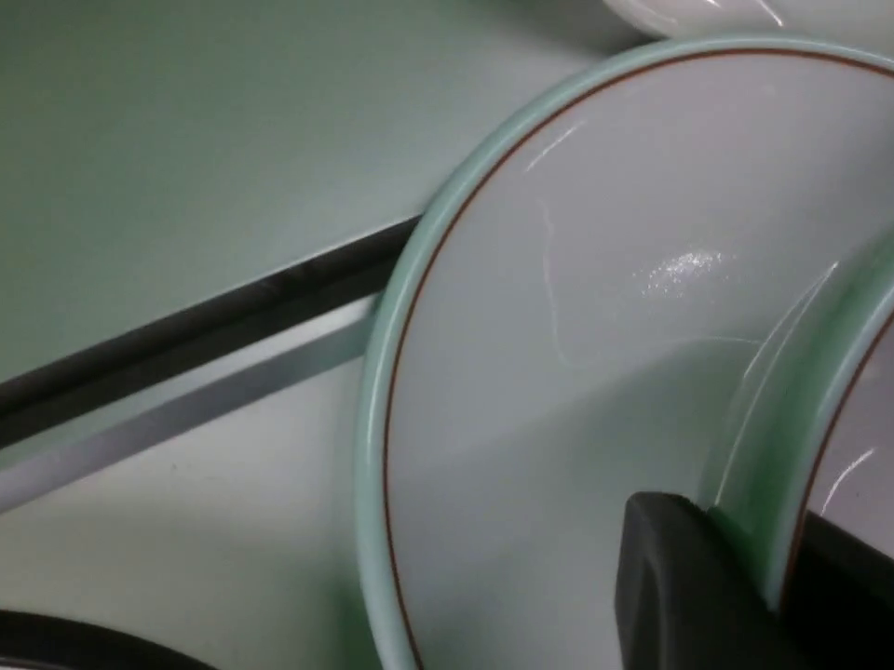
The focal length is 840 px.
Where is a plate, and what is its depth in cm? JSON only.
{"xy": [637, 224], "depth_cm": 17.0}
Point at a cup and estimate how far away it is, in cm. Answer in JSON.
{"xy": [762, 489], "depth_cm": 10.8}
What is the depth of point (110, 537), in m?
0.146
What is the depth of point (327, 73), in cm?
17.2
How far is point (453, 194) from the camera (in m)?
0.160
